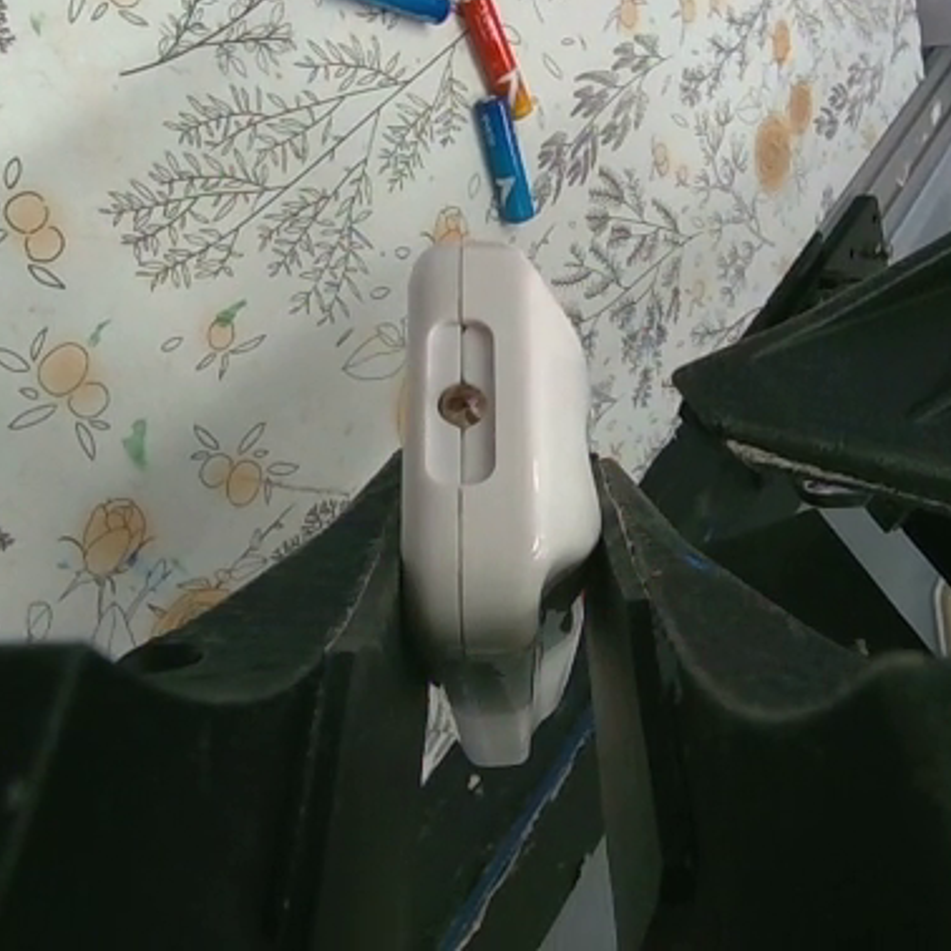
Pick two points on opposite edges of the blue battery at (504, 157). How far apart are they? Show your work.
True size ≈ 4.3 cm
Opposite edges: (490, 98), (520, 223)
Size in the image = √((520 - 490)² + (223 - 98)²) = 129 px
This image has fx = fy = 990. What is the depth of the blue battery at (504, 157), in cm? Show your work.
Depth = focal length · true size / size in the image = 990 · 4.3 / 129 = 33.0 cm
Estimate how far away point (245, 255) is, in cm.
26.4
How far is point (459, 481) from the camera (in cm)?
10.5
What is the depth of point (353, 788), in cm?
7.6
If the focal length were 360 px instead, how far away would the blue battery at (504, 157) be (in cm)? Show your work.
Depth = focal length · true size / size in the image = 360 · 4.3 / 129 = 12.0 cm
